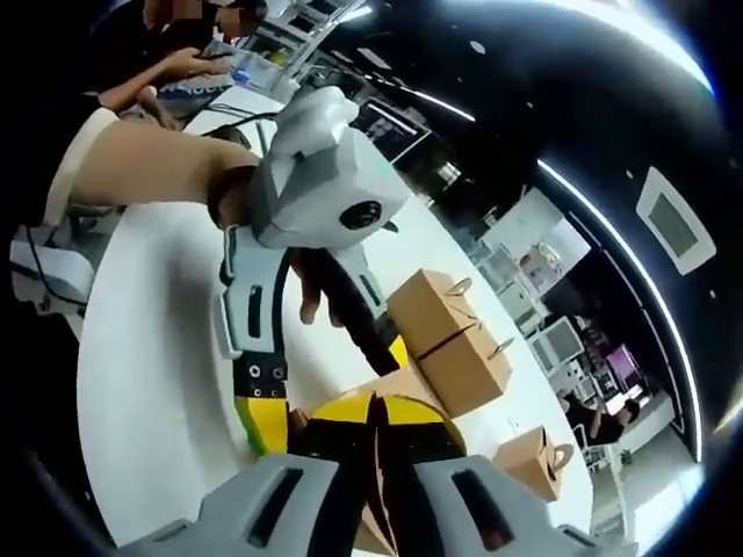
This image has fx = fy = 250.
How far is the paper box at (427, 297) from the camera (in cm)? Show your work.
Real size ≈ 9.4 cm
Endpoints: (413, 275), (452, 334)
Size in pixels = √((452 − 413)² + (334 − 275)²) = 71 px
Distance from the camera = focal length × real size ÷ size in pixels = 250 × 9.4 ÷ 71 = 33.1 cm
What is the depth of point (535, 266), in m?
3.346
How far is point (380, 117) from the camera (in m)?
0.626
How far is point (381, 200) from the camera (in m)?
0.117
